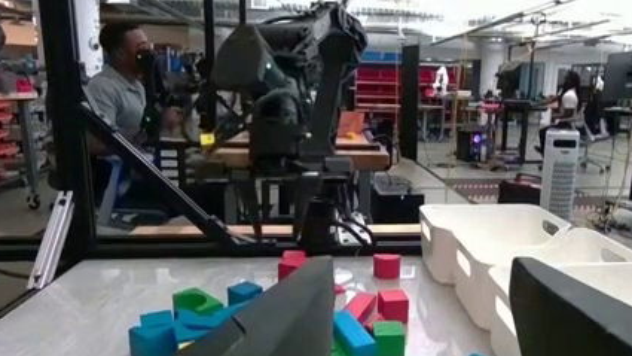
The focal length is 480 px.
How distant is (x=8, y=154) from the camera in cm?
413.8

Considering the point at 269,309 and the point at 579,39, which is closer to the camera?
the point at 269,309

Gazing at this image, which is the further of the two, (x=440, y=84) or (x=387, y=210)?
(x=440, y=84)

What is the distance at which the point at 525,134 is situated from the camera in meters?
4.55

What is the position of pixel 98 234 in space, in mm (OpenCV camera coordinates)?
(-353, 94, 833)

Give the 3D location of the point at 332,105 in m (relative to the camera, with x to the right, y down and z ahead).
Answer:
(0.029, -0.116, 0.774)

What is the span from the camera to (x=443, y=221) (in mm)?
745

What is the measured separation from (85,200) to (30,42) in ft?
13.68

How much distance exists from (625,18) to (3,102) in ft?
17.79

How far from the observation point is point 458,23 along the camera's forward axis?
474.4 centimetres

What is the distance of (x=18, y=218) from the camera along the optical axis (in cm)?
344.1

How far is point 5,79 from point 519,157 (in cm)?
443.4

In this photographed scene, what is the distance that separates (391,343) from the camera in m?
0.45

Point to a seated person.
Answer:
(121, 85)

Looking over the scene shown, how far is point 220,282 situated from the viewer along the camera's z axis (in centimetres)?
68.4

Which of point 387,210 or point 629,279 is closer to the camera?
point 629,279

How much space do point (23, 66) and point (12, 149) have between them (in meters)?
0.67

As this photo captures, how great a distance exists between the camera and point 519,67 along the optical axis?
4641 millimetres
